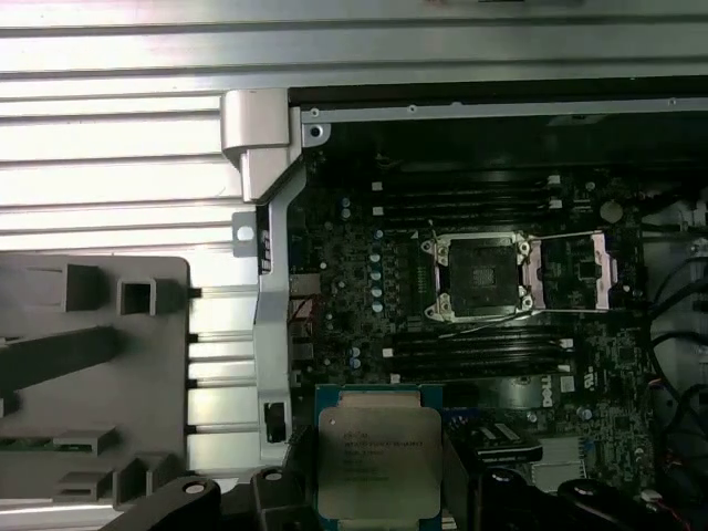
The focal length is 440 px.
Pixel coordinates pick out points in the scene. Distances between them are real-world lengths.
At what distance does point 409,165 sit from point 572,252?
16.0cm

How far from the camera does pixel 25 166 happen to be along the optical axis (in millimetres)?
386

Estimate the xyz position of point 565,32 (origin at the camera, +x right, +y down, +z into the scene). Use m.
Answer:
(0.194, -0.217, 0.394)

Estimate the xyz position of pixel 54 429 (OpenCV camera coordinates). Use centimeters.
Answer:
(-25.7, 13.6, 37.3)

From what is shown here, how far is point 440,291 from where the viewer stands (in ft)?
1.212

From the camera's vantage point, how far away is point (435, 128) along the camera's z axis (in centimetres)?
24.5

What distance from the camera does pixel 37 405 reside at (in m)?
0.373

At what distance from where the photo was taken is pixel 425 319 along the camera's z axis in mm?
370

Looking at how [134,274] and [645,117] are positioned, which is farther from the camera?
[134,274]

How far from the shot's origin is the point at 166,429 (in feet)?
1.233

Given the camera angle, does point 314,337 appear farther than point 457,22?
No

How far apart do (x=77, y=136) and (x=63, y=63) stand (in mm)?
68

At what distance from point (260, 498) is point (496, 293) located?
12.15 inches

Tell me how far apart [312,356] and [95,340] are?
177mm

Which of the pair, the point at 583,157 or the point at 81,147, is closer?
the point at 583,157

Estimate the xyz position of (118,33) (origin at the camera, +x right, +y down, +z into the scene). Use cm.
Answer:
(-21.0, -21.4, 39.0)

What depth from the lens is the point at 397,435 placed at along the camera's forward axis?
0.493ft

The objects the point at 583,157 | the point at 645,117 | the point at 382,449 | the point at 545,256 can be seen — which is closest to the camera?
the point at 382,449

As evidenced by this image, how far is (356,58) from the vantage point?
0.392 meters

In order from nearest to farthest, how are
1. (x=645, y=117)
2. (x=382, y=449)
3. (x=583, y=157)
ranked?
1. (x=382, y=449)
2. (x=645, y=117)
3. (x=583, y=157)

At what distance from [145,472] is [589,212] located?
437 mm

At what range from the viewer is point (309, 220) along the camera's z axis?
37.2 centimetres

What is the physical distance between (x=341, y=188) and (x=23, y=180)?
283 mm
